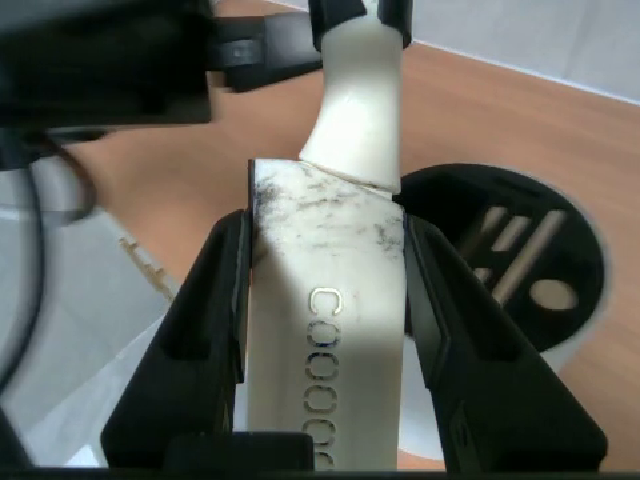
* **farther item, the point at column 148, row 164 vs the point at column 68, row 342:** the point at column 68, row 342
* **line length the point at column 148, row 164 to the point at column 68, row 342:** 74 cm
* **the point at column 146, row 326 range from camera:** 135 cm
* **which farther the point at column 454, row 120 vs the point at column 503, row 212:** the point at column 454, row 120
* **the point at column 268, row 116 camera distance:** 77 cm
